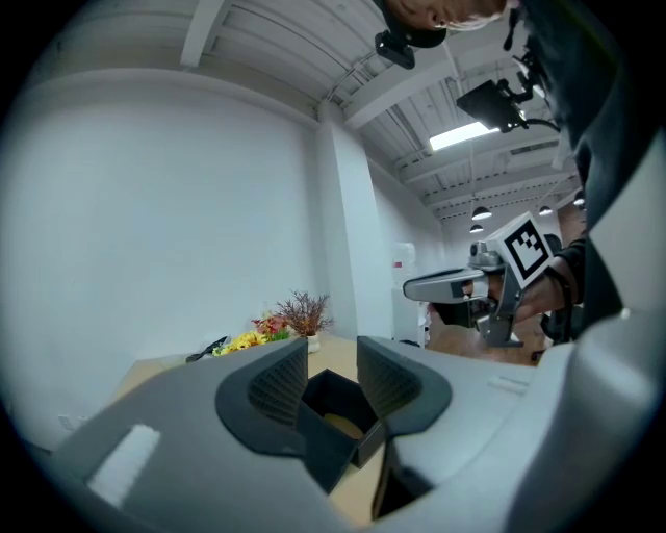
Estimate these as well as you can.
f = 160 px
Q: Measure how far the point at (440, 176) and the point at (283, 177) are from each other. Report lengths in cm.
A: 396.6
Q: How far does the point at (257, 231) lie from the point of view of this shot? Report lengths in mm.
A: 969
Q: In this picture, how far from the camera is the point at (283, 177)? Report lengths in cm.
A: 115.2
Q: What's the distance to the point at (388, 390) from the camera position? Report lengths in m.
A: 0.073
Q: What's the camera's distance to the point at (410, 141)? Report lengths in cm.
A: 216.4
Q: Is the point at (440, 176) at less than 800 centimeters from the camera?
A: yes
